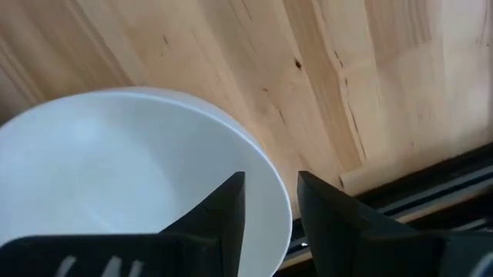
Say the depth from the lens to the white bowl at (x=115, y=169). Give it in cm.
17.1
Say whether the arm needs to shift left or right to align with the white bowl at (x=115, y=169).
left
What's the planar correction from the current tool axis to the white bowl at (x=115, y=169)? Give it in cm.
left 10.4 and down 2.4
